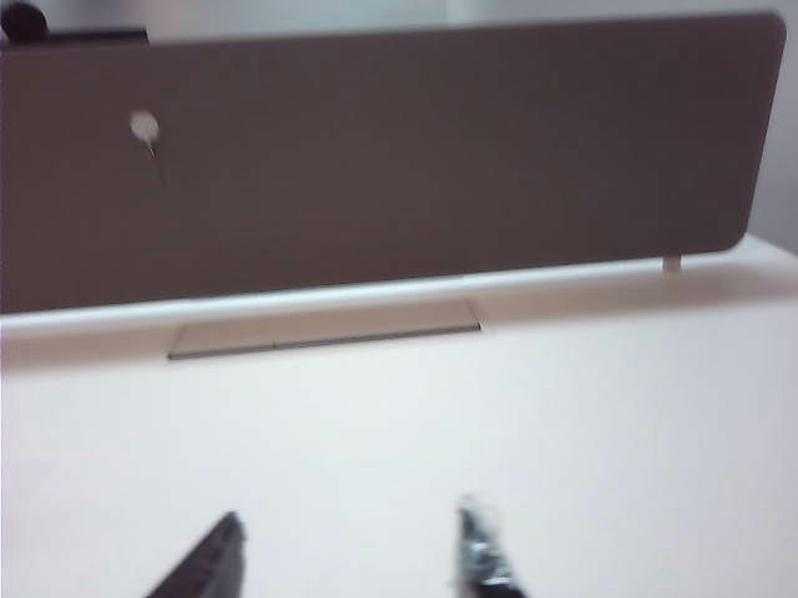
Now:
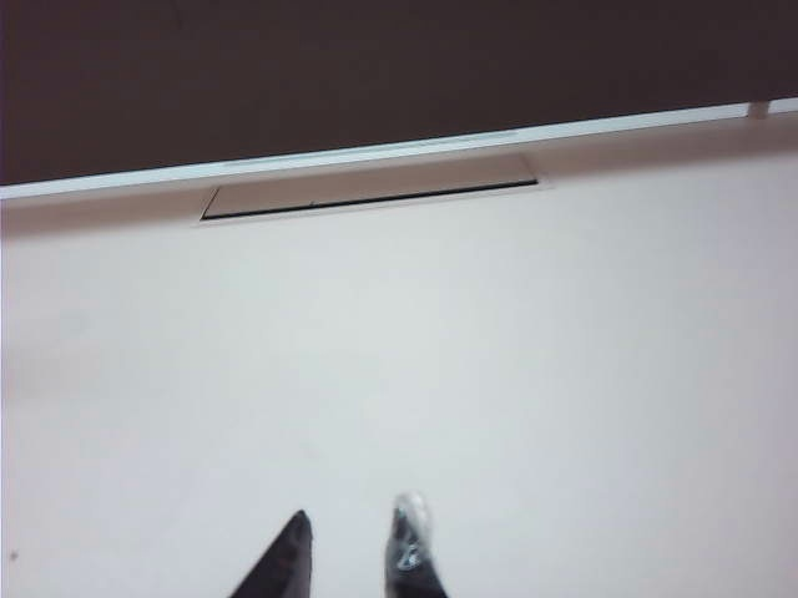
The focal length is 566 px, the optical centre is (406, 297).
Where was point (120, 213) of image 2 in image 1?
[85, 350]
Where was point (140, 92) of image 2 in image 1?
[117, 239]
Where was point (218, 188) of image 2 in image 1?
[181, 328]
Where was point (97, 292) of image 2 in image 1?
[60, 437]
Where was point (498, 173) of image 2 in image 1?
[446, 318]
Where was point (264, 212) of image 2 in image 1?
[228, 352]
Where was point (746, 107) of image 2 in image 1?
[661, 263]
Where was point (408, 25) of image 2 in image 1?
[367, 191]
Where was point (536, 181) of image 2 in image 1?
[480, 327]
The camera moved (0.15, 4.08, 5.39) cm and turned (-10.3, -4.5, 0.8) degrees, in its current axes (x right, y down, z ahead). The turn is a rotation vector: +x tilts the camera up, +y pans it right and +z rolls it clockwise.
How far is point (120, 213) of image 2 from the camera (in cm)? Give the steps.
In image 1: (85, 350)
Lens distortion: small
Corrected for the turn = (85, 350) rotated by (10.3, 4.5, -0.8) degrees = (142, 252)
Parallax in y = 252 − 213 = 39 px
Pixels from centre = 252 − 297 = -45 px
Depth = (focal length × move down − pixels from centre × move ahead) / parallax = (566 × 4.08 − (-45) × 5.39) / 39 = (2309.28 − (-242.55)) / 39 = 2551.83 / 39 = 65.4 cm
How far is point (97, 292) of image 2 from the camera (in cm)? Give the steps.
In image 1: (60, 437)
Lens distortion: small
Corrected for the turn = (60, 437) rotated by (10.3, 4.5, -0.8) degrees = (128, 333)
Parallax in y = 333 − 292 = 41 px
Pixels from centre = 333 − 297 = 36 px
Depth = (focal length × move down − pixels from centre × move ahead) / parallax = (566 × 4.08 − 36 × 5.39) / 41 = (2309.28 − 194.04) / 41 = 2115.24 / 41 = 51.6 cm
